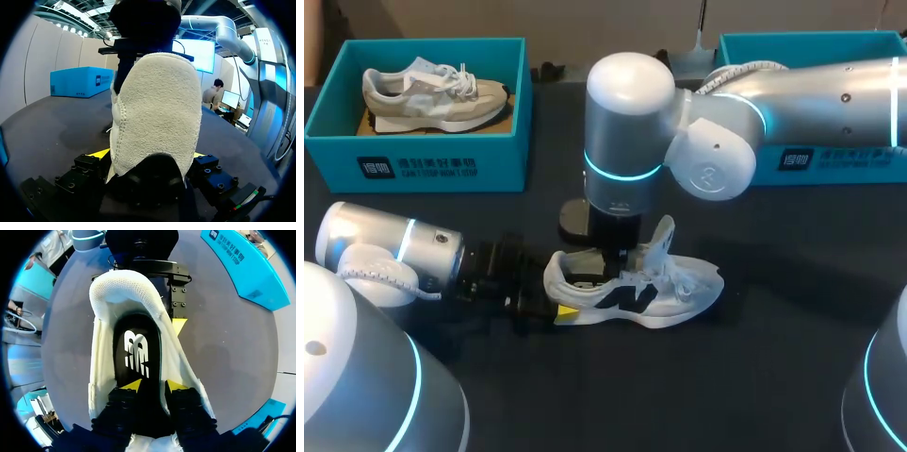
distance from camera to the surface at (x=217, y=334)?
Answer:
5.9 inches
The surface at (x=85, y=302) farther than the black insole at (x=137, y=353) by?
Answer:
2.5 inches
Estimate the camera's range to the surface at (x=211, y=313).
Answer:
6.1 inches
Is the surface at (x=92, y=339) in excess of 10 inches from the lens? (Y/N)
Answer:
N
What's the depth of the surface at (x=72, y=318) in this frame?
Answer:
7.1 inches
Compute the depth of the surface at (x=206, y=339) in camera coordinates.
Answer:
6.0 inches
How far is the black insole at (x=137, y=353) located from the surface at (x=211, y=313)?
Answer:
6.1 inches
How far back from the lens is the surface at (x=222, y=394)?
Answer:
5.4 inches
